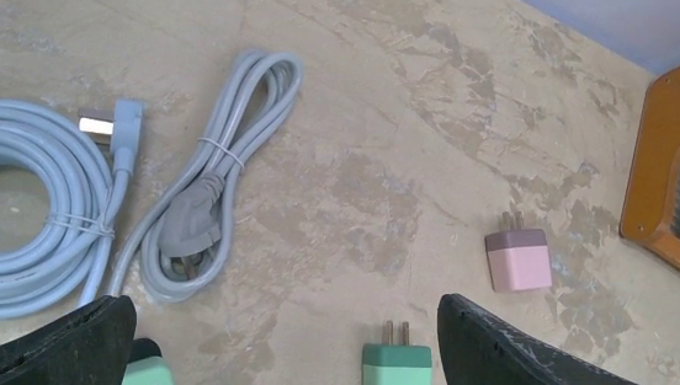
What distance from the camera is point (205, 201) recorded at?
0.979ft

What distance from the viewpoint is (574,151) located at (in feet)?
1.61

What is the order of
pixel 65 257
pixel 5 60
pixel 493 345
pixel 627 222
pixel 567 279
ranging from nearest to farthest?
pixel 493 345, pixel 65 257, pixel 5 60, pixel 567 279, pixel 627 222

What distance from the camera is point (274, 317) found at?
0.34 meters

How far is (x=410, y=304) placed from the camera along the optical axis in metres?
0.38

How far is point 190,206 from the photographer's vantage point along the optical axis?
291 millimetres

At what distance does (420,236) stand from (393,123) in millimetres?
90

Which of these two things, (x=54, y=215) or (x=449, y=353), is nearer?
(x=449, y=353)

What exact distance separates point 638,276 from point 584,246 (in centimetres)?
6.7

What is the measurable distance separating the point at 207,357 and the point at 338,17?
0.27 m

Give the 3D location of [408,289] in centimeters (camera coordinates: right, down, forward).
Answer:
(4.9, 7.1, 38.5)

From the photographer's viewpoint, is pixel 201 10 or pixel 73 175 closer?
pixel 73 175

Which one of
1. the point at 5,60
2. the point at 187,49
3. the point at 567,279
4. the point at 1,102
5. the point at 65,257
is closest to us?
the point at 65,257

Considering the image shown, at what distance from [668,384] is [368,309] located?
0.30 meters

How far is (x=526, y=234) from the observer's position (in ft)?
1.34

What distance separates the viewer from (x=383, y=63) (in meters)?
0.43

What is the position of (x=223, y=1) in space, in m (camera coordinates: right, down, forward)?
(-0.084, -0.137, 0.383)

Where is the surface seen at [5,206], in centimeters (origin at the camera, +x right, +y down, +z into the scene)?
(-19.2, 0.8, 29.1)

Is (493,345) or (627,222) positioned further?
(627,222)

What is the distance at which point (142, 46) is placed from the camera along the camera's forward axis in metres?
0.35

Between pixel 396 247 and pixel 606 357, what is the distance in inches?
8.44

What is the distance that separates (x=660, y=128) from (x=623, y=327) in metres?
0.19

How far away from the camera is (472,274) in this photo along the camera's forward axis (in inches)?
16.20
